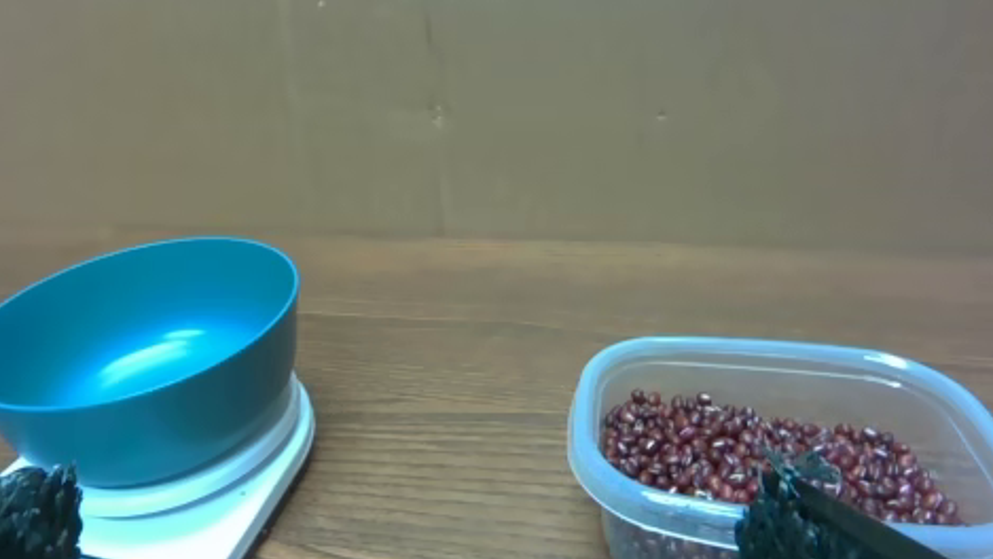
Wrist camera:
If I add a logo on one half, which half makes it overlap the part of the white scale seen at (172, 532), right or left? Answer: left
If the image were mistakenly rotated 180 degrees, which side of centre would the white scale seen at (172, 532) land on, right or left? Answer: right
